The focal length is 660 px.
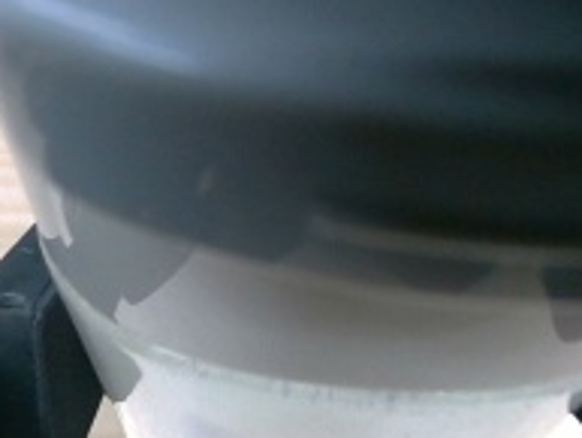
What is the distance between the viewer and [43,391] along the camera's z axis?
0.073 meters

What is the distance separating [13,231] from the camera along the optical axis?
23.9cm

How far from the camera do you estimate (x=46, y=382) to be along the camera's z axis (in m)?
0.073

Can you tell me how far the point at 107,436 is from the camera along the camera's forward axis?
0.645 feet

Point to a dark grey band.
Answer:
(408, 113)
